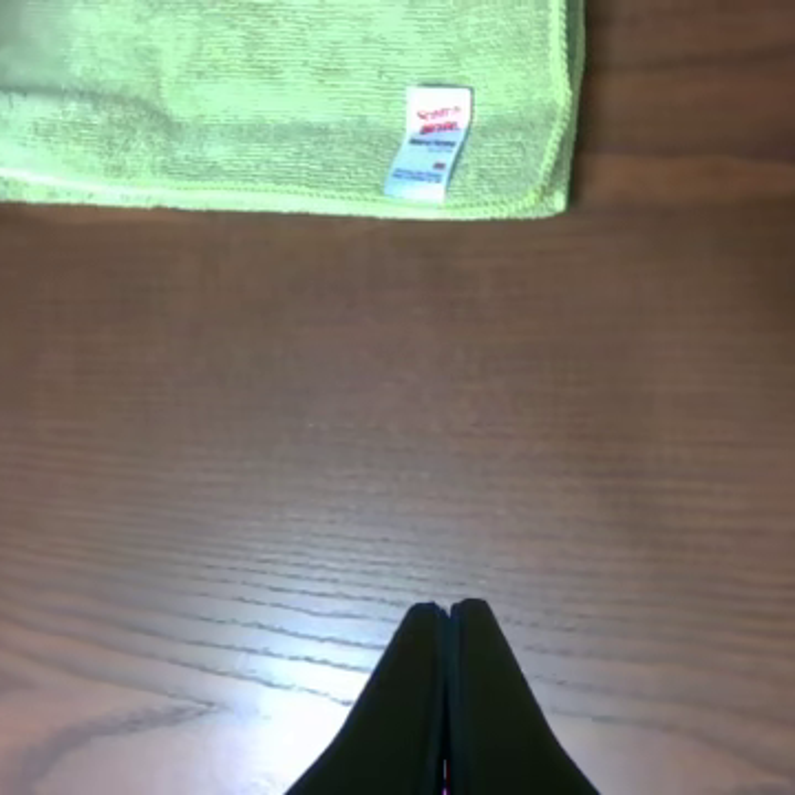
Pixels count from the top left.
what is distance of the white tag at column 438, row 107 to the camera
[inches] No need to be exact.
Depth: 9 inches.

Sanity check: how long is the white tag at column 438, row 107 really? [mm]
Maybe 39 millimeters.

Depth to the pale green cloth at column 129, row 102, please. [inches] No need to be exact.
10 inches.

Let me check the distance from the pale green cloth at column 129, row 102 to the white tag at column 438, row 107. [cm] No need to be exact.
approx 11 centimeters

